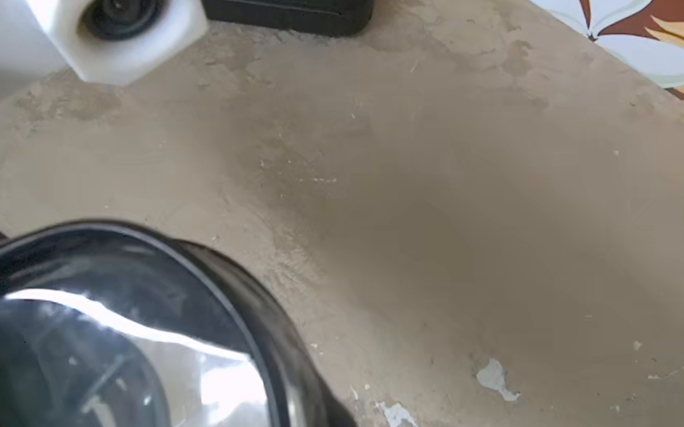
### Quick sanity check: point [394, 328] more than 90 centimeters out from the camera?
No.

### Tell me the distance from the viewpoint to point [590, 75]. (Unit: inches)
20.3 inches.

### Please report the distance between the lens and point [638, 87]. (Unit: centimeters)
50.9 centimeters.

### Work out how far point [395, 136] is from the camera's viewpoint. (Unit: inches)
18.9 inches.

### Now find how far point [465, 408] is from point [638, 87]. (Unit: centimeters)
34.2 centimeters.

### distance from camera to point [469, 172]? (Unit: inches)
18.2 inches.

